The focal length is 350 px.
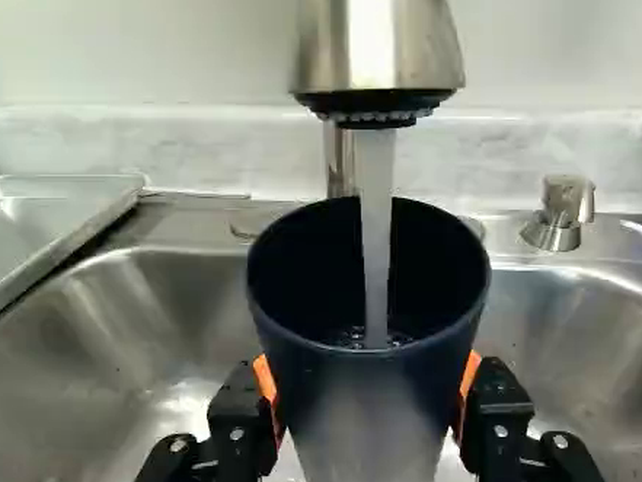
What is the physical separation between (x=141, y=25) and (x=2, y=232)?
1.058 feet

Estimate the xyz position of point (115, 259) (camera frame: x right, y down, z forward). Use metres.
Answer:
(-0.199, 0.021, 0.368)

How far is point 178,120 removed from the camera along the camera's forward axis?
1.430 feet

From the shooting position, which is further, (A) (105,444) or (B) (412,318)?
(A) (105,444)

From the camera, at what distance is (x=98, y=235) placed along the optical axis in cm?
39.7

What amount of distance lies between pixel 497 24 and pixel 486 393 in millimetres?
360

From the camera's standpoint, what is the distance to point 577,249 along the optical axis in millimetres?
297

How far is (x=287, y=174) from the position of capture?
43.3 centimetres

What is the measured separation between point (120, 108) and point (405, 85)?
46.1cm

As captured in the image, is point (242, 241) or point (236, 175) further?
point (236, 175)

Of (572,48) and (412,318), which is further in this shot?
(572,48)

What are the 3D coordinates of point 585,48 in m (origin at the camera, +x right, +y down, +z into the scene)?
(0.256, -0.187, 0.326)

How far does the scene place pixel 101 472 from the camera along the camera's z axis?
35.6 centimetres

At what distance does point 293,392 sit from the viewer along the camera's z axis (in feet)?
0.310

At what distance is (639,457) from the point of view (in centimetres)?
23.7

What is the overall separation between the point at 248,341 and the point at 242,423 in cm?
29.1

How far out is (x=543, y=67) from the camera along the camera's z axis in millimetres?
343
